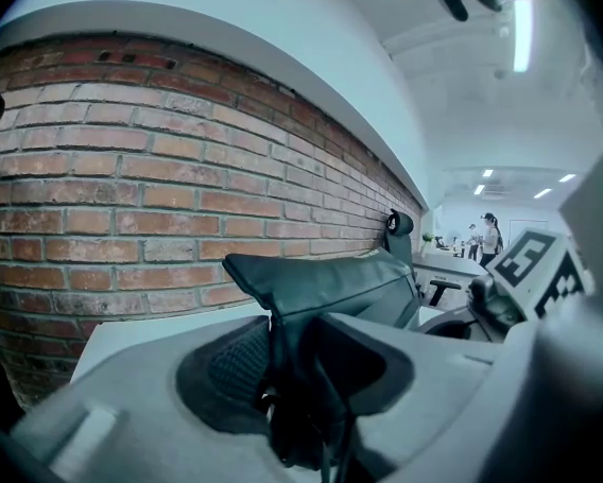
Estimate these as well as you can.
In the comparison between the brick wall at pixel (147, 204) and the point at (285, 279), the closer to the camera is the point at (285, 279).
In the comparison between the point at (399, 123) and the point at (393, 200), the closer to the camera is the point at (399, 123).
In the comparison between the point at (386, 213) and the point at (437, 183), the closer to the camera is the point at (386, 213).
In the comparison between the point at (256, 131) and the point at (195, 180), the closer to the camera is the point at (195, 180).
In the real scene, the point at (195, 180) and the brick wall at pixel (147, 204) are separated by 119mm, point to point.
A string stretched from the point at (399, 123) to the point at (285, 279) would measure 1221mm.
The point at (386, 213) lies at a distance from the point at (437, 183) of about 1247mm.
